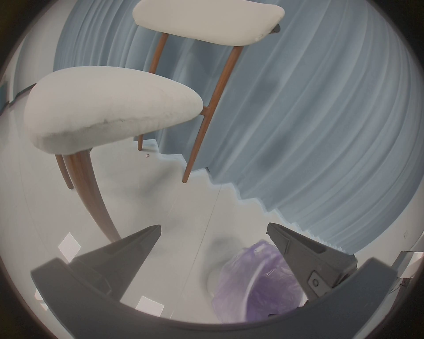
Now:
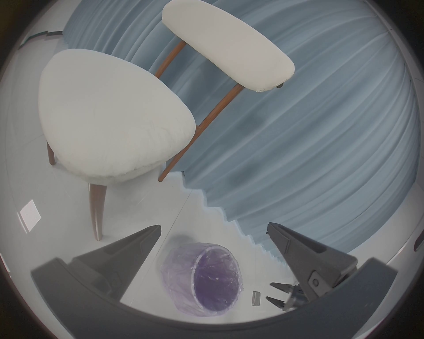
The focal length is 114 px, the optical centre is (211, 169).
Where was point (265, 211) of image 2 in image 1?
[307, 191]
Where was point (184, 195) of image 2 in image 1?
[213, 192]
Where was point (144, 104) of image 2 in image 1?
[131, 78]
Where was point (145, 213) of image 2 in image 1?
[174, 218]
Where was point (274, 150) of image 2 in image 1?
[300, 113]
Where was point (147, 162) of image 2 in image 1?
[126, 114]
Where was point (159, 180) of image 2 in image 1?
[184, 181]
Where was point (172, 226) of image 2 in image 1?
[207, 228]
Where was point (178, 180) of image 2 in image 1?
[204, 178]
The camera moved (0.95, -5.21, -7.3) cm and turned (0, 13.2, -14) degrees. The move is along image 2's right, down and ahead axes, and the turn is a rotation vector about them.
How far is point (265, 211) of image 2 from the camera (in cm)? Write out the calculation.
Match in image 1: (307, 191)
Lens distortion: too large to triangulate
Depth ≈ 77.9 cm
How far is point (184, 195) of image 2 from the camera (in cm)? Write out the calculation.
Match in image 1: (213, 192)
Lens distortion: small
Corrected for the turn = (213, 192) rotated by (0, -13.2, 14) degrees = (181, 189)
Disparity in y = 189 − 195 = -6 px, too small to triangulate
Depth ≈ 70.1 cm
